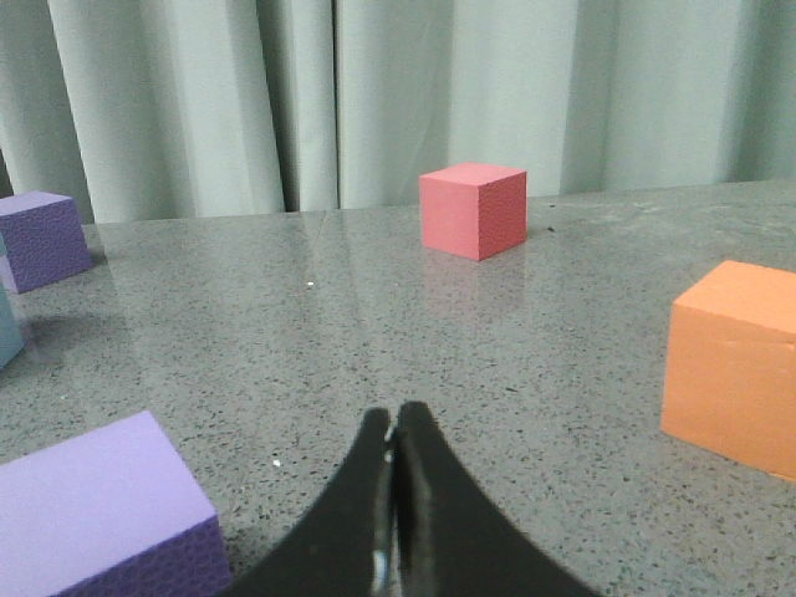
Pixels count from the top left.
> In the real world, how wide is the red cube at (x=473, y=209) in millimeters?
84 mm
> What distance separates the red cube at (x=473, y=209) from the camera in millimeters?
457 mm
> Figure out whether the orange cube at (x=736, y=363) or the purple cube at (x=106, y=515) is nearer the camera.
the purple cube
